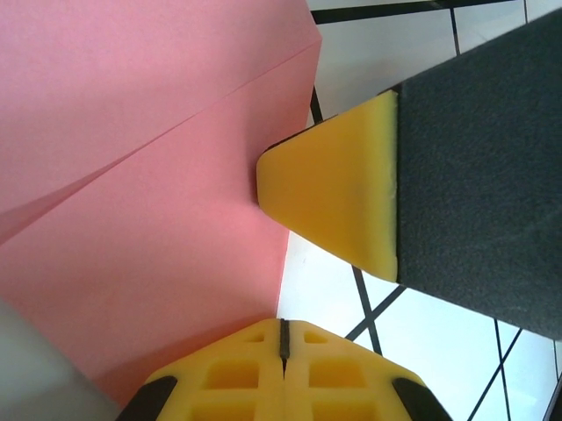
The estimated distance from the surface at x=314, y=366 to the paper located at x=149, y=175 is 5.3 centimeters.
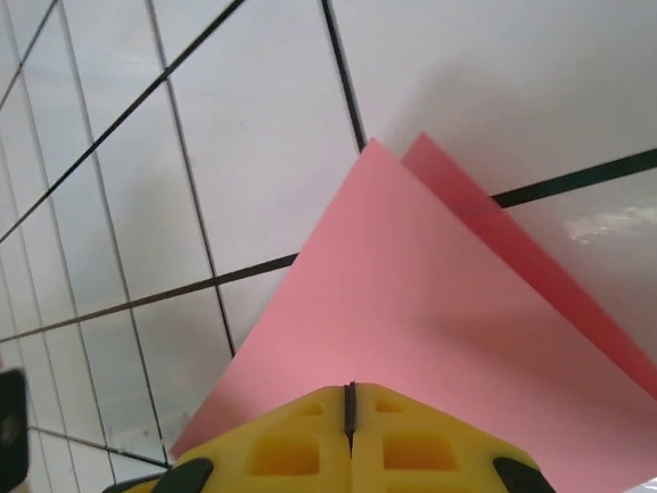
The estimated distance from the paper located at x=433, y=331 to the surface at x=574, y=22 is 8.4 centimeters.
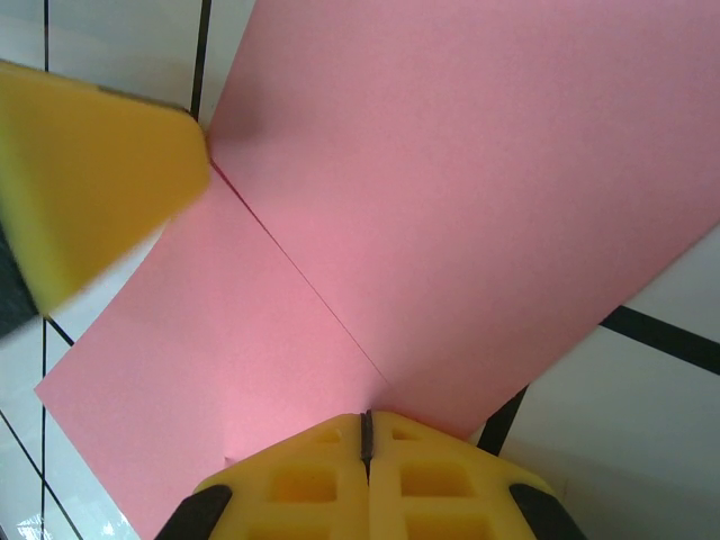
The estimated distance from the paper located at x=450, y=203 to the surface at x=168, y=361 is 10.8 centimeters.
